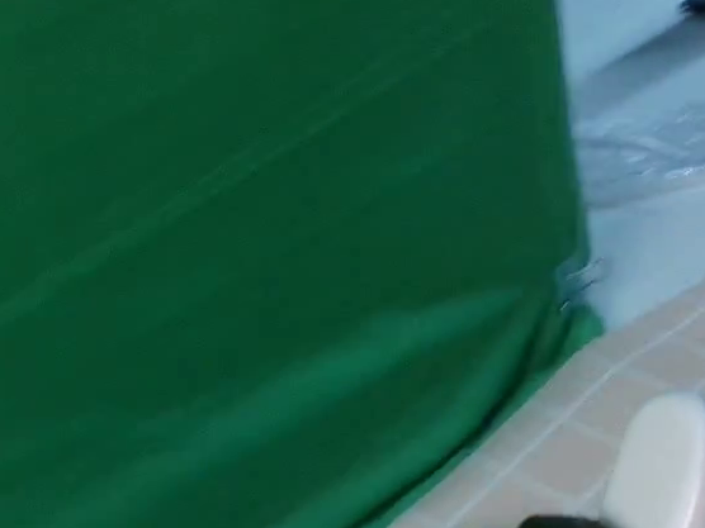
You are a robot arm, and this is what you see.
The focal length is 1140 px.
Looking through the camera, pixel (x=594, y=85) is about 115cm away.
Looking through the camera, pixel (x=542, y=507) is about 55cm away.
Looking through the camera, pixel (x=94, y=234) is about 44cm away.
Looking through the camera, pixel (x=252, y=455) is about 51cm away.
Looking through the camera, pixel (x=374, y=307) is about 55cm away.
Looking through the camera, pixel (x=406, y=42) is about 54cm away.
